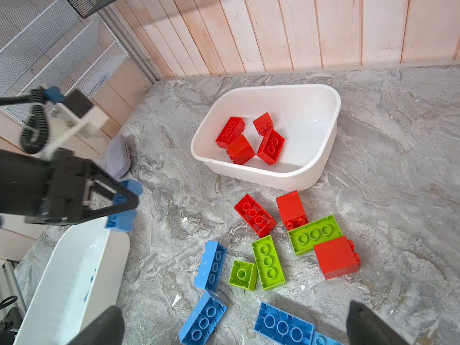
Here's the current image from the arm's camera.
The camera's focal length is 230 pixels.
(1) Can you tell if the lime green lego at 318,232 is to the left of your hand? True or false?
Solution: False.
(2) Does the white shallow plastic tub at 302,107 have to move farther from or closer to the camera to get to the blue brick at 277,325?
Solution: Closer.
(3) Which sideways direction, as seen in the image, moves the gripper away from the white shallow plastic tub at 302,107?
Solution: Left.
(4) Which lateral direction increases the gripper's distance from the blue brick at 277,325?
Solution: Left.
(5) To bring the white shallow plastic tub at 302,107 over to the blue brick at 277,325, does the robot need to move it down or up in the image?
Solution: Down.
